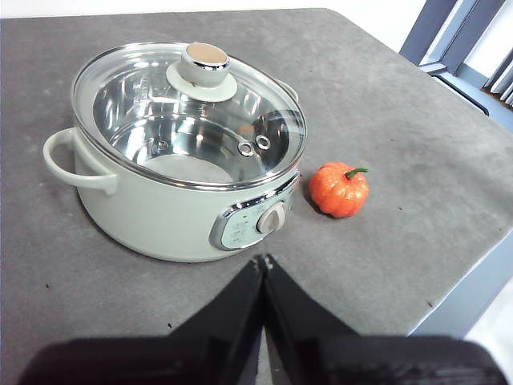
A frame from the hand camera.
Operator: Spin the picture a full turn in its own plane. Which side of the lid is the orange pumpkin on then, right or left?
A: left
B: right
Robot: B
Operator: With respect to the orange pumpkin, does a rightward slide of the gripper in the camera image move it toward it or away from it?
A: away from it
B: toward it
Robot: B
Operator: Quick one, camera's view: which side of the lid is closer to the gripper, left or right?
A: left
B: right
Robot: B
Operator: Rotating the picture 90 degrees counterclockwise, which would sit farther right, the orange pumpkin or the lid?
A: the orange pumpkin
B: the lid
Robot: A
